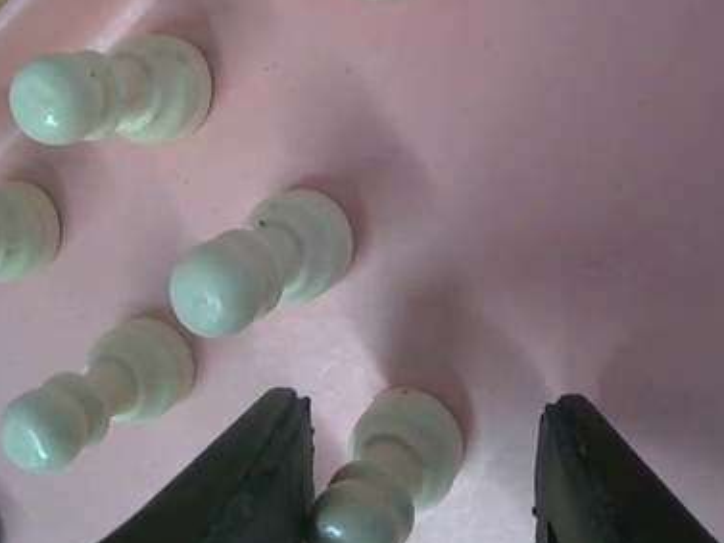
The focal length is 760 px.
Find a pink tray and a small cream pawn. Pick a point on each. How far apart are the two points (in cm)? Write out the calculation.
Pink tray: pixel (684, 154), depth ≈ 9.3 cm
Small cream pawn: pixel (139, 375), depth ≈ 11.2 cm
Difference across the image ≈ 8.2 cm
Depth difference = 11.2 − 9.3 = 1.9 cm
Total distance = √(difference across the image² + depth difference²) = √(8.2² + 1.9²) = 8.4 cm
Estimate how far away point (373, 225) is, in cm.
10.7
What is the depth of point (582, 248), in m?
0.099
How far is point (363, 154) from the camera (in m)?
0.106
